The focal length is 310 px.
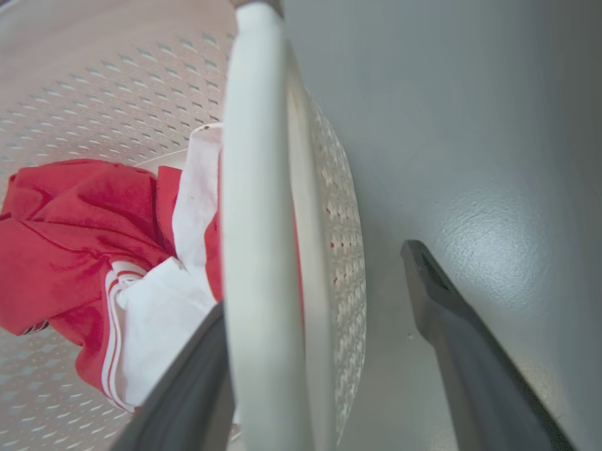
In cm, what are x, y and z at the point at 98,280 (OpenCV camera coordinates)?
(-11.8, 3.3, 18.9)

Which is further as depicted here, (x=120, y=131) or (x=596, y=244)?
(x=120, y=131)

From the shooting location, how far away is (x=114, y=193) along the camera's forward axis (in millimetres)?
195

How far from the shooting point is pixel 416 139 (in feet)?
0.604

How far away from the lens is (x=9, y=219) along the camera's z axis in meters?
0.182

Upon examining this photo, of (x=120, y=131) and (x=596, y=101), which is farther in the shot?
(x=120, y=131)

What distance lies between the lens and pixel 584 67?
149mm

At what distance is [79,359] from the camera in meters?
0.205

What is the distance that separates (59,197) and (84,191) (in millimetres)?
14

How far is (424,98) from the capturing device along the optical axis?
7.21 inches

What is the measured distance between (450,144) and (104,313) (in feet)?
0.761

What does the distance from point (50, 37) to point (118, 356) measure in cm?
16.3

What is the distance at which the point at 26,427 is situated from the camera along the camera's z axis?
211 millimetres

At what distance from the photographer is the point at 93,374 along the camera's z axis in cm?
19.9

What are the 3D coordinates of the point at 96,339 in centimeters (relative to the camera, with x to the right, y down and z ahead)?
(-12.9, 7.2, 20.3)

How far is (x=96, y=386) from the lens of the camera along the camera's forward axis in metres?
0.198

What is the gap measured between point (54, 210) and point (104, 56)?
0.297ft

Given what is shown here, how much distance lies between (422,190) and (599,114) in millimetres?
102

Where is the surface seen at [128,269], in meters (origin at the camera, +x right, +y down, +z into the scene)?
(-0.096, 0.025, 0.181)

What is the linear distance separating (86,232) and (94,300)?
0.148ft
